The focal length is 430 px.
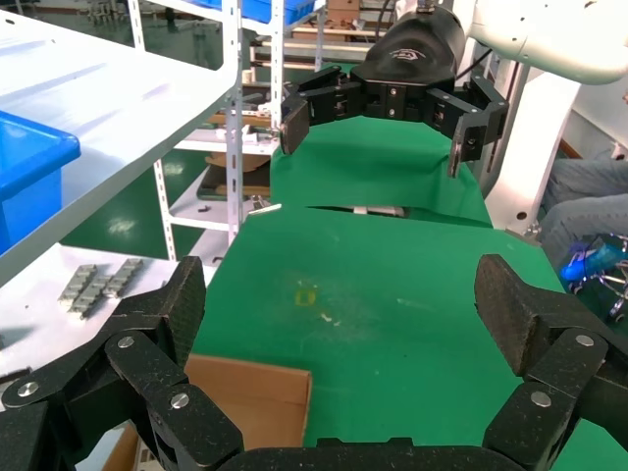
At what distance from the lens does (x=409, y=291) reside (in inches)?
28.22

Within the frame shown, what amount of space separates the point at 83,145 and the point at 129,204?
2289 millimetres

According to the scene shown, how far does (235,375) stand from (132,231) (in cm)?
206.3

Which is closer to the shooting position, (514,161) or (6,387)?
(6,387)

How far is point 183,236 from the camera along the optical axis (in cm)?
230.9

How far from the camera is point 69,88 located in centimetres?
59.4

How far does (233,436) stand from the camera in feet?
0.259

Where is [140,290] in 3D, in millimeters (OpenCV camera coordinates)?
(-339, 108, 827)

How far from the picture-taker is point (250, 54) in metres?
2.706

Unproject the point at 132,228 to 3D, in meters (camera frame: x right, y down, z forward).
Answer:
(-1.014, -0.041, 2.372)

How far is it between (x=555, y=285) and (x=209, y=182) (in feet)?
5.281

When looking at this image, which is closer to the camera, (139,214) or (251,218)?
(251,218)

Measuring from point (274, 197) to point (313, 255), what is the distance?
845mm

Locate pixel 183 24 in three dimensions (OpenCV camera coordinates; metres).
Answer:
(-1.865, -3.007, 6.049)

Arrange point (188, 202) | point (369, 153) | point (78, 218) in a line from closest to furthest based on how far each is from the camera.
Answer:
point (78, 218) < point (369, 153) < point (188, 202)

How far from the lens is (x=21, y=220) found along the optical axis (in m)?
0.306

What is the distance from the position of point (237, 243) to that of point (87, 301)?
0.293 meters

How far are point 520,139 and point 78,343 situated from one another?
1.934m

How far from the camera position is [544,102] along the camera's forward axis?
1.835 metres

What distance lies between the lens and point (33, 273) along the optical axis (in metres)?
0.866

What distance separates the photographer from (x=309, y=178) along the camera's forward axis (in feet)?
5.061

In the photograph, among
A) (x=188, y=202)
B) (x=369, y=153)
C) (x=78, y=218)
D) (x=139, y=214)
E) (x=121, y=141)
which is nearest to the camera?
(x=78, y=218)
